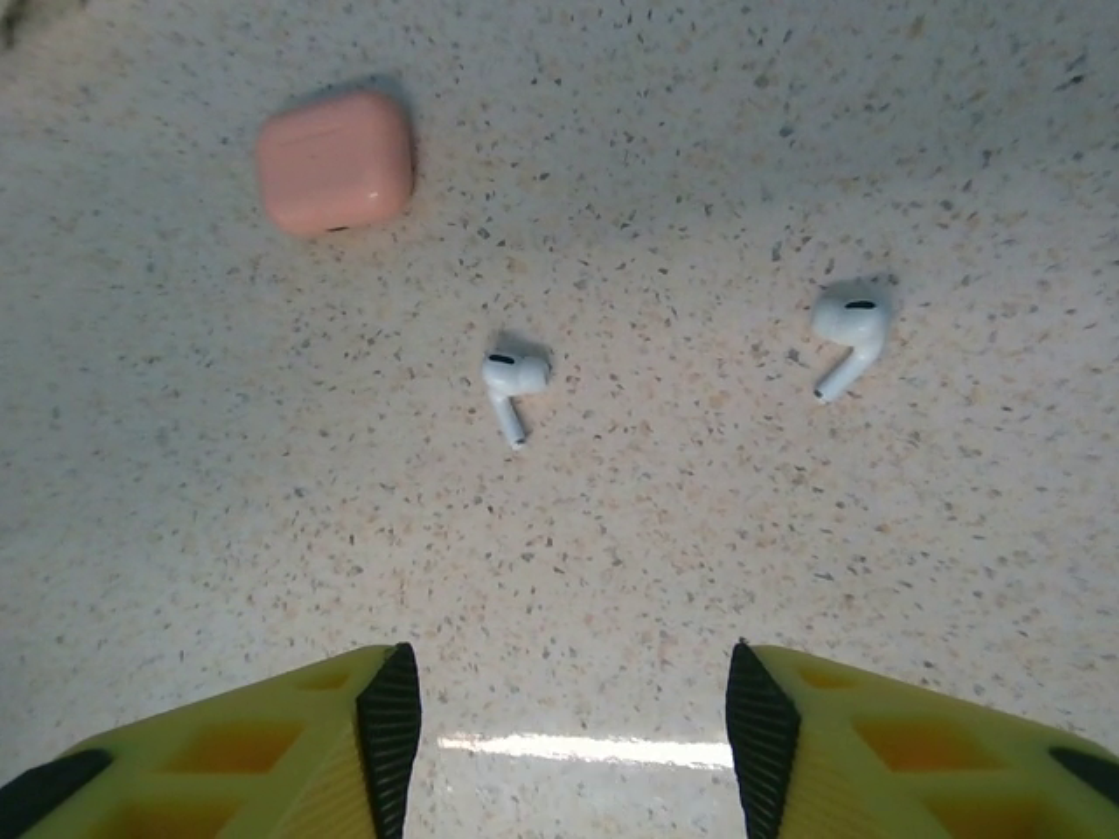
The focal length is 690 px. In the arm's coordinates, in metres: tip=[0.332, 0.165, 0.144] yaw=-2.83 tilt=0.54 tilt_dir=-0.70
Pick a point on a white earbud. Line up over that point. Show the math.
White earbud: at (511, 376)
Going straight down, the gripper lands at: (698, 528)
Offset right in the picture ≈ -0.057 m
Offset up in the picture ≈ 0.050 m
Picture right, in the arm's axes = (cos(yaw), sin(yaw)) = (cos(-2.83), sin(-2.83)) = (-0.952, -0.307)
Picture up, in the arm's axes = (-sin(yaw), cos(yaw)) = (0.307, -0.952)
Move = offset right · picture right + offset up · picture up = -0.057 · (-0.952, -0.307) + 0.050 · (0.307, -0.952) = (0.070, -0.030) m
Goal = tip + move = (0.332, 0.165) + (0.070, -0.030) = (0.402, 0.135) m
Distance to move = √(0.070² + (-0.030)²) = 0.076 m
Already lined up (within 0.02 m)? 0.076 ≥ 0.02, so no
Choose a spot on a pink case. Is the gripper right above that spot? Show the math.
Pink case: at (336, 156)
Going straight down, the gripper lands at: (698, 528)
Offset right in the picture ≈ -0.117 m
Offset up in the picture ≈ 0.127 m
Picture right, in the arm's axes = (cos(yaw), sin(yaw)) = (cos(-2.83), sin(-2.83)) = (-0.952, -0.307)
Picture up, in the arm's axes = (-sin(yaw), cos(yaw)) = (0.307, -0.952)
Move = offset right · picture right + offset up · picture up = -0.117 · (-0.952, -0.307) + 0.127 · (0.307, -0.952) = (0.150, -0.085) m
Goal = tip + move = (0.332, 0.165) + (0.150, -0.085) = (0.482, 0.080) m
Distance to move = √(0.150² + (-0.085)²) = 0.172 m
Lined up (within 0.02 m)? 0.172 ≥ 0.02, so no
